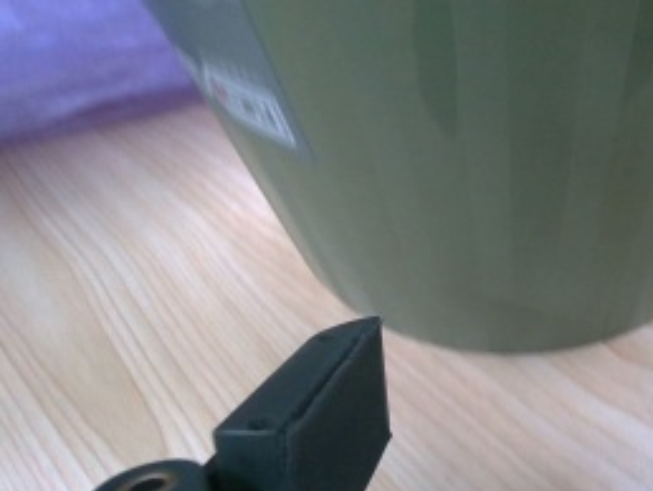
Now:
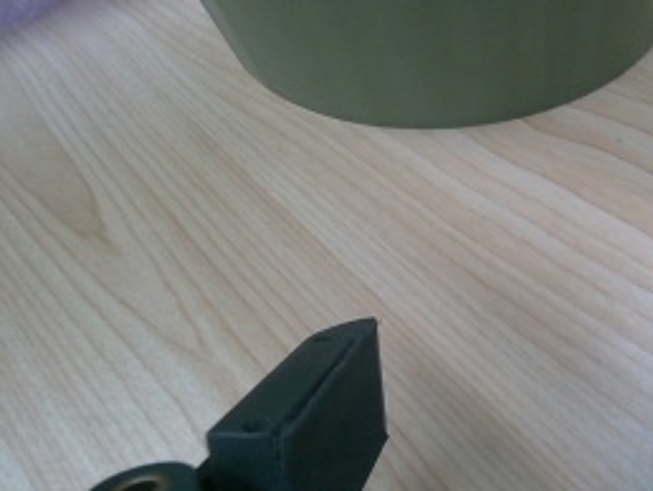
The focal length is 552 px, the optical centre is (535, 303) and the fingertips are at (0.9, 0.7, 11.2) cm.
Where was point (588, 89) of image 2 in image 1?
out of view
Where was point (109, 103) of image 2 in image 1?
[175, 316]
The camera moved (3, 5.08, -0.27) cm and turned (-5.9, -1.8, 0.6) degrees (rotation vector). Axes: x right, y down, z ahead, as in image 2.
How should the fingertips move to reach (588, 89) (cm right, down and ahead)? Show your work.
Match in image 1: out of view, so can't triangulate
Estimated depth ≈ 17.0 cm
Right of the camera = (x - centre x) * depth / focal length = (588 - 535) * 17.0 / 552 = 1.6 cm
Down from the camera = (y - centre y) * depth / focal length = (89 - 303) * 17.0 / 552 = -6.6 cm
From the fingertips = (right, down, depth) - fingertips = (1.6, -6.6, 17.0) - (0.9, 0.7, 11.2) = (0.7, -7.3, 5.8) cm
Between the fingers? no
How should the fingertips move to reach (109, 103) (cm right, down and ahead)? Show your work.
Match in image 1: (175, 316)
Lens distortion: small
Without the rotation = (175, 316) rotated by (5.9, 1.8, -0.6) degrees = (198, 263)
Shift in y = 263 - 103 = 160 px
Pixels from centre = 263 - 303 = -40 px
Depth = (focal length * move down - pixels from centre * move ahead) / shift = (552 * 5.08 - (-40) * (-0.27)) / 160 = (2804.16 - 10.8) / 160 = 2793.36 / 160 = 17.5 cm
Right of the camera ≈ -13.7 cm
Down from the camera ≈ -6.4 cm
From the fingertips = (right, down, depth) - fingertips = (-13.7, -6.4, 17.5) - (0.9, 0.7, 11.2) = (-14.6, -7.1, 6.3) cm
Between the fingers? no
